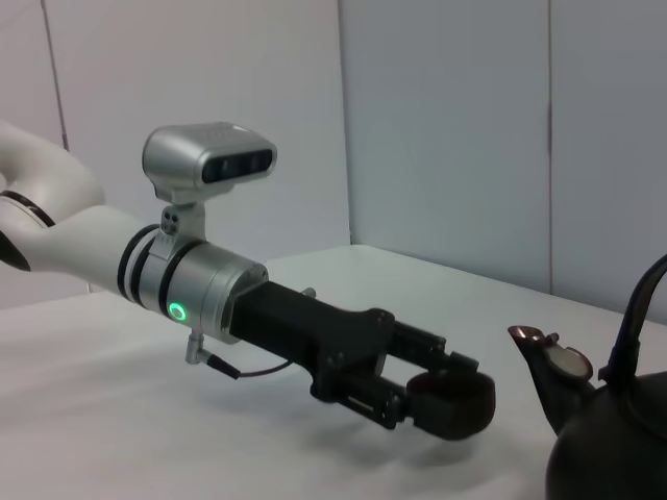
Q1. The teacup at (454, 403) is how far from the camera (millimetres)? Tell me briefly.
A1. 346 mm, roughly.

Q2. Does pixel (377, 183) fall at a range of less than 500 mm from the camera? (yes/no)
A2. no

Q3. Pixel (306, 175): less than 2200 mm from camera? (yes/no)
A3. yes

